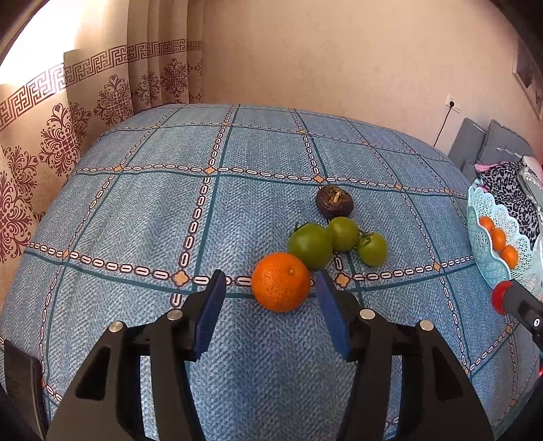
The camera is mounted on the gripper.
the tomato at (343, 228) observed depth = 6.4 in
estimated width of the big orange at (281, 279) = 1.5 in
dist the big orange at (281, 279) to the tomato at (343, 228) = 2.9 in
